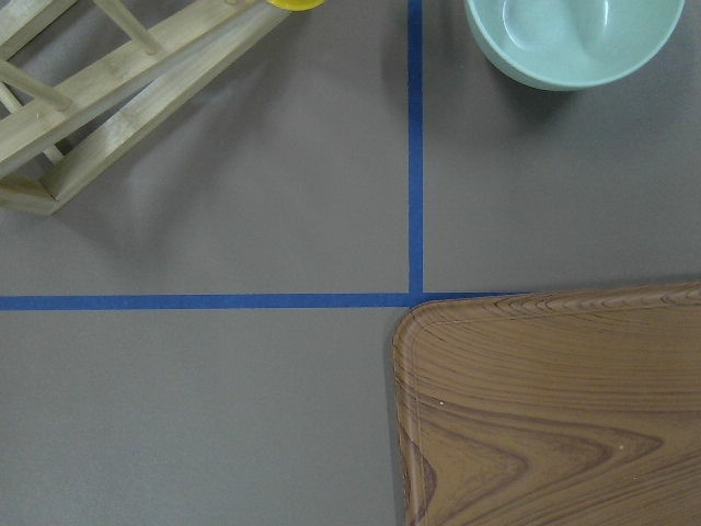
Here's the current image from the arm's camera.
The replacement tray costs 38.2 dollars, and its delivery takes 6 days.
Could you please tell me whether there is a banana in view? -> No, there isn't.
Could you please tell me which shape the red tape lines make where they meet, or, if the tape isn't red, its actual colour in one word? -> Blue
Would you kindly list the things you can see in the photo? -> I can see a wooden rack, part of a yellow object, a pale green bowl, blue tape on a grey surface and a wood-grain tray.
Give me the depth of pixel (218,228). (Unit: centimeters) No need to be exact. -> Somewhere near 37 centimeters.
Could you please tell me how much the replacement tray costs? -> The replacement tray costs 38.2 dollars.
